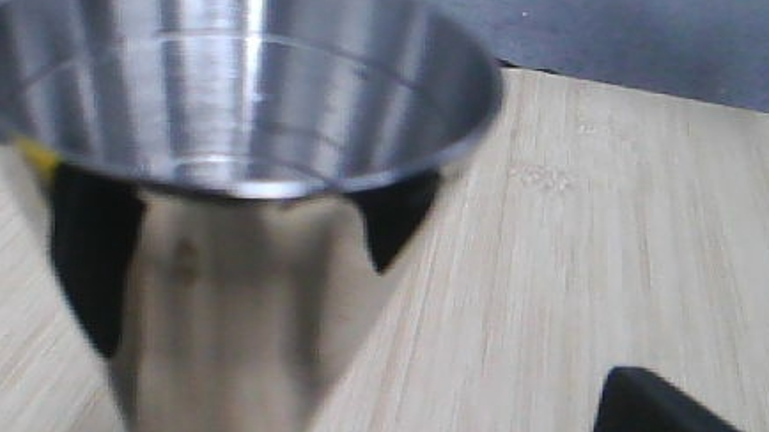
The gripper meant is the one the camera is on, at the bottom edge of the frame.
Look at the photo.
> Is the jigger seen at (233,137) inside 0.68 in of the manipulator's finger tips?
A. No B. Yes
A. No
